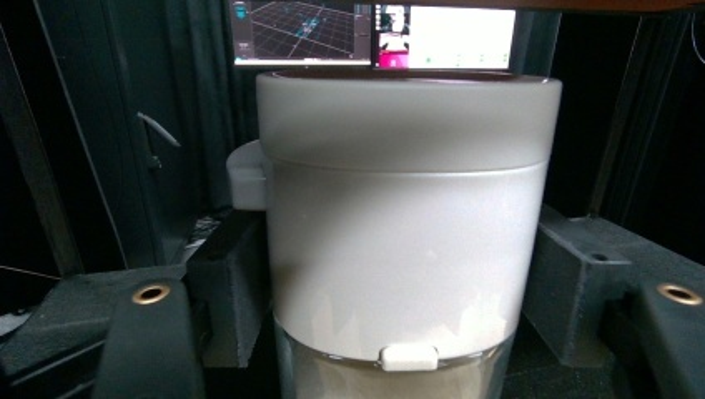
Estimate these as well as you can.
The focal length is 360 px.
[request] What's the camera depth reading for the white canister at 408,225?
[reply] roughly 63 millimeters
[request] Which of the spot at 153,221 and the spot at 34,276 is at the front, depth-wise?
[reply] the spot at 34,276
[request] Can you tell how far the spot at 113,52 is from the camera?
[reply] roughly 1116 millimeters
[request] Which sits in front relative to the camera, the spot at 354,300 or the spot at 458,42?
[reply] the spot at 354,300
